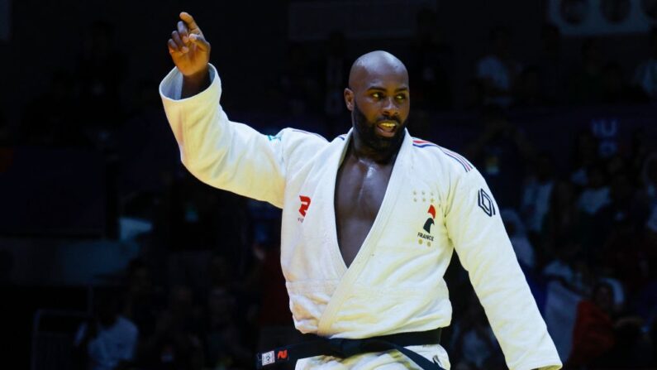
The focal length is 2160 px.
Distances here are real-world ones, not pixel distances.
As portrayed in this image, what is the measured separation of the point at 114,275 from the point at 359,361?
13.0 metres

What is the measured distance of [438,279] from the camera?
8.09m

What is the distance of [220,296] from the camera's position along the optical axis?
1853 centimetres

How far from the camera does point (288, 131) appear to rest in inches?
340

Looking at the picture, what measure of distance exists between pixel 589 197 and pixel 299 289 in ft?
37.8

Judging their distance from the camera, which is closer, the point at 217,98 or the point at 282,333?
the point at 217,98

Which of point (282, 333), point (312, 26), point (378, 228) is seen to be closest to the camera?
point (378, 228)

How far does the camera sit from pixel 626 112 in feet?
63.9

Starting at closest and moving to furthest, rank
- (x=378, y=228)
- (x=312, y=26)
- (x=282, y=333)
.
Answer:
(x=378, y=228)
(x=282, y=333)
(x=312, y=26)

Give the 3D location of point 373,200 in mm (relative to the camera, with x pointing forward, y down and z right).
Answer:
(8133, 59, 168)

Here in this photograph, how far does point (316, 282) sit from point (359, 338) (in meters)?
0.30

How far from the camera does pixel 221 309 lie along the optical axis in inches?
727

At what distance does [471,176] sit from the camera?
27.3 ft

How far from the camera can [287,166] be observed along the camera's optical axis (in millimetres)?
8430

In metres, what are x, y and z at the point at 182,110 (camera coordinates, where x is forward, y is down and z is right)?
(7.80, -0.27, -0.53)

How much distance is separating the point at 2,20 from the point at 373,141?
16945 mm

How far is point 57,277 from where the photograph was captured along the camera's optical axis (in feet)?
67.4

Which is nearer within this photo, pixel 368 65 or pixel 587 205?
pixel 368 65

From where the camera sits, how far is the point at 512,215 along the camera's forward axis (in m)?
18.7

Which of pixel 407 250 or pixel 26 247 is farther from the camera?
pixel 26 247

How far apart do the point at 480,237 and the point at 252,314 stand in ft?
34.9

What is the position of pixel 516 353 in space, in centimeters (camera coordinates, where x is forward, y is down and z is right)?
(793, 61, 69)

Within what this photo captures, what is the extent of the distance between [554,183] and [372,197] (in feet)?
36.4
